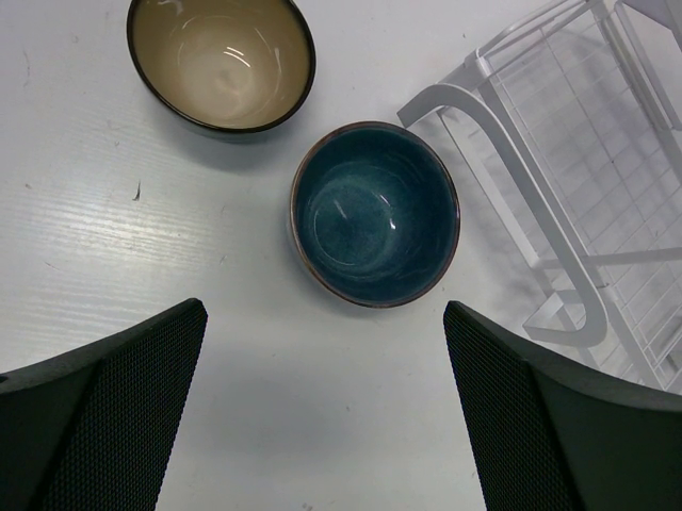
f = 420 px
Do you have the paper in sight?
No

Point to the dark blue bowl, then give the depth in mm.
(374, 213), 372 millimetres

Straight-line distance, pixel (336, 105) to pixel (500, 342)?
320 millimetres

